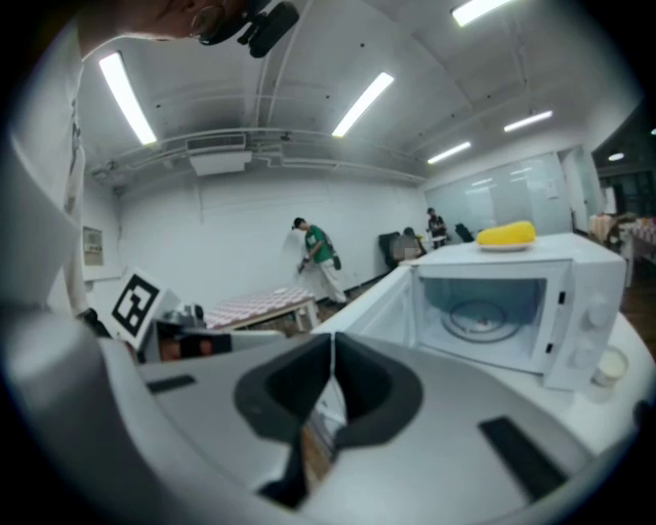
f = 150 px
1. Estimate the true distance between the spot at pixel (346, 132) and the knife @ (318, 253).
I can't find the knife in this picture.
